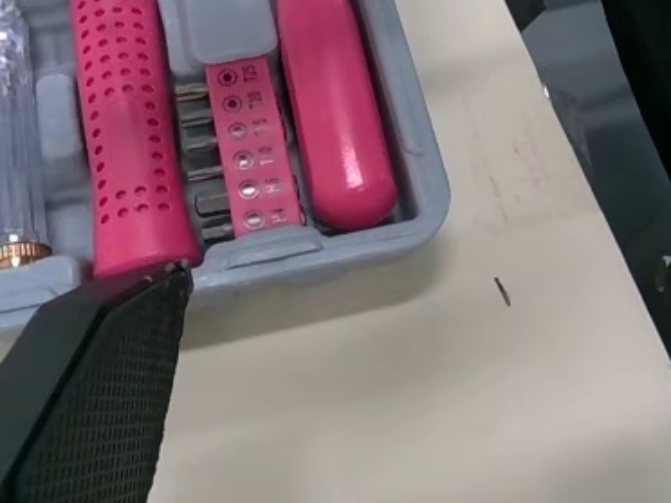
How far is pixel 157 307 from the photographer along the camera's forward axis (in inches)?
3.62

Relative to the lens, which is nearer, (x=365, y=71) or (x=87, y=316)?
(x=87, y=316)

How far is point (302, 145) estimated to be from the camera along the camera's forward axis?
171mm

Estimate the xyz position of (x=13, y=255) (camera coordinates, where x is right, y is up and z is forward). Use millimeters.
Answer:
(-70, -1, 159)

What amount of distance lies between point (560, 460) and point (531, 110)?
9.2 centimetres

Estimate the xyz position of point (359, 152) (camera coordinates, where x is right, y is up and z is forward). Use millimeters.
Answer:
(6, 23, 164)

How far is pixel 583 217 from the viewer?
18.1 centimetres

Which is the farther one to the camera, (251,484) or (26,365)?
(251,484)

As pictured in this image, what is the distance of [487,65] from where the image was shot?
0.199m

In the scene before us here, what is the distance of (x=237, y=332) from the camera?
0.548 ft

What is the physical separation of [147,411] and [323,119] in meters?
0.098

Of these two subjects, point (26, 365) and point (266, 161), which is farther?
point (266, 161)

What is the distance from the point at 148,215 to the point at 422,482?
8.4 cm

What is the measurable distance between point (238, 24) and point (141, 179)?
0.155 feet

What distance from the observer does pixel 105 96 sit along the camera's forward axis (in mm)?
170

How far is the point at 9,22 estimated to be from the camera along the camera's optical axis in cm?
18.2

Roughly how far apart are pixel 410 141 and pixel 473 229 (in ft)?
0.100

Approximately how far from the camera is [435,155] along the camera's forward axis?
0.165 metres

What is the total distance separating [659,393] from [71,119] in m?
0.155

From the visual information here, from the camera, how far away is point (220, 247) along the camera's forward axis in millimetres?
158

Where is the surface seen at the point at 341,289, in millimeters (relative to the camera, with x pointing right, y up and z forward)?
(2, -9, 170)
